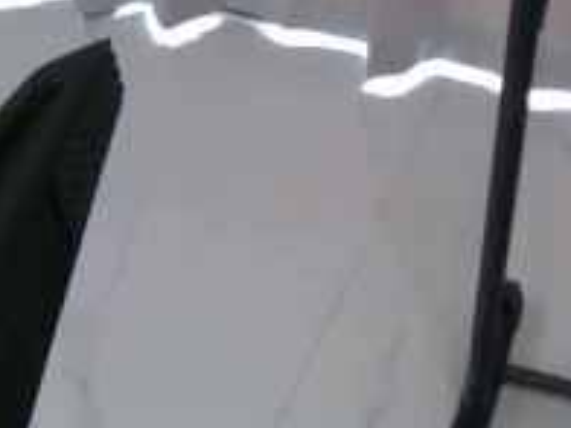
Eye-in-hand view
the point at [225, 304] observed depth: 115cm
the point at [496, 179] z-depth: 74cm
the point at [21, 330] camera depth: 20cm
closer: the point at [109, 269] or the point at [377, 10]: the point at [109, 269]
